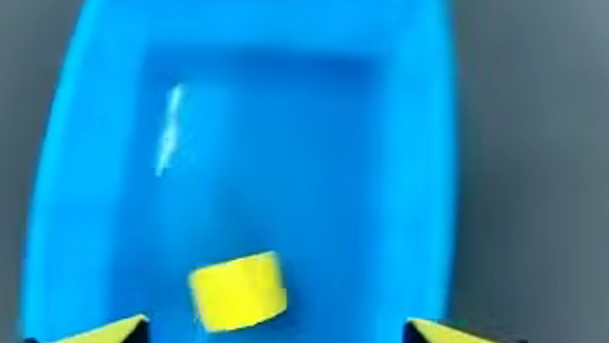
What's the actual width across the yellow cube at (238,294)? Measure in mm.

approximately 39 mm

